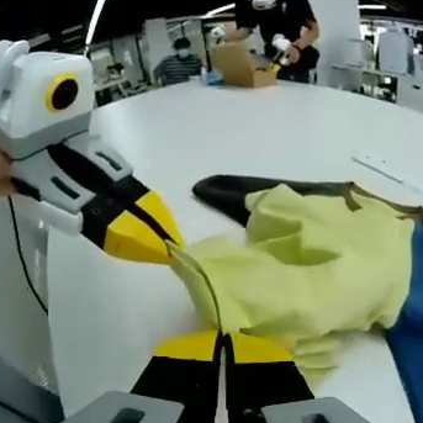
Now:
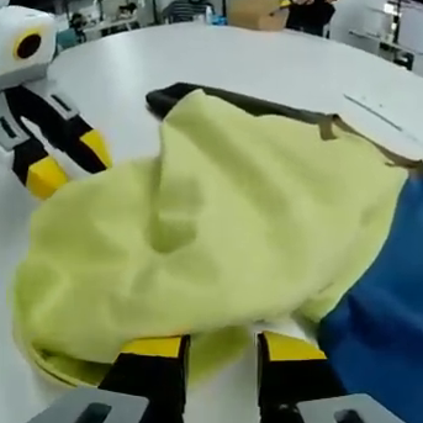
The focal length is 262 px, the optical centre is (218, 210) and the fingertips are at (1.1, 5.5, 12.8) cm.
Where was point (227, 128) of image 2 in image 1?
[288, 217]
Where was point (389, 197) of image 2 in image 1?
[405, 245]
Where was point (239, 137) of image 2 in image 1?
[298, 222]
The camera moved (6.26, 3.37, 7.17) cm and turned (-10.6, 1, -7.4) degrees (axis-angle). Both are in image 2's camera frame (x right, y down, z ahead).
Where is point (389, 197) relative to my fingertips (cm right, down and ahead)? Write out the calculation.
Match in image 1: (405, 245)
Lens distortion: too large to triangulate
Estimated depth ~ 18.2 cm
Right of the camera ~ 14.0 cm
Down from the camera ~ -1.0 cm
From the fingertips = (right, down, depth) - fingertips = (14.0, -1.0, 18.2) - (1.1, 5.5, 12.8) = (12.9, -6.5, 5.4) cm
Would closing now pinch that exact spot? no
